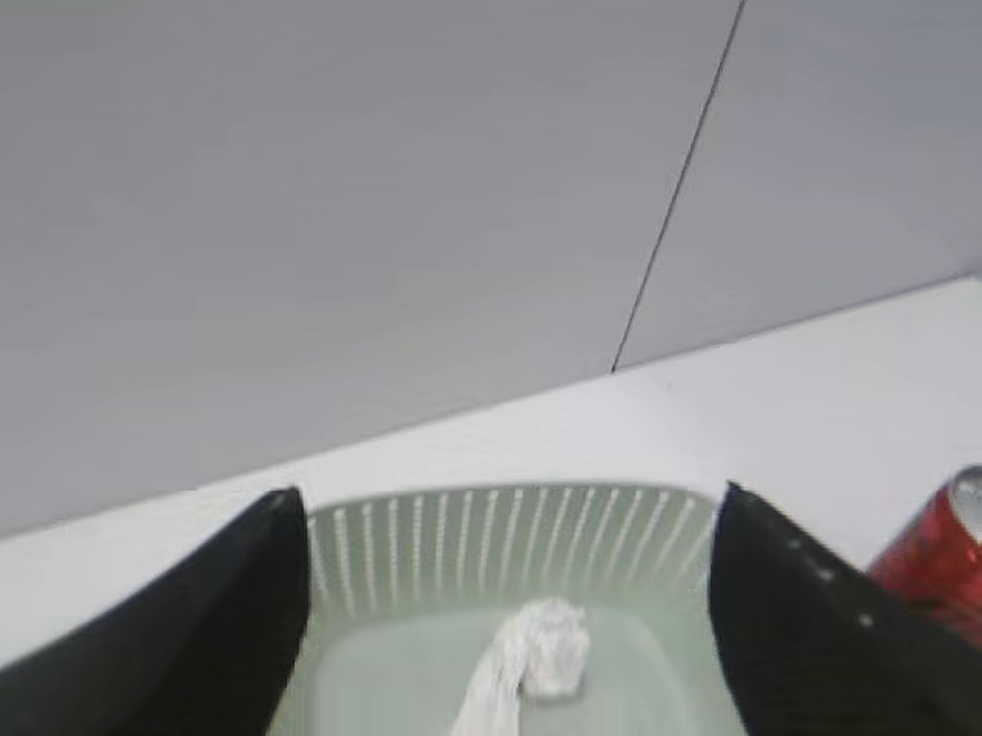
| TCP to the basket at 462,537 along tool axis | 8.6 in. |
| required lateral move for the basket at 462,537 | Left. |
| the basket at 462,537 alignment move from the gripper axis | Left by 0.7 in, down by 6.1 in. |
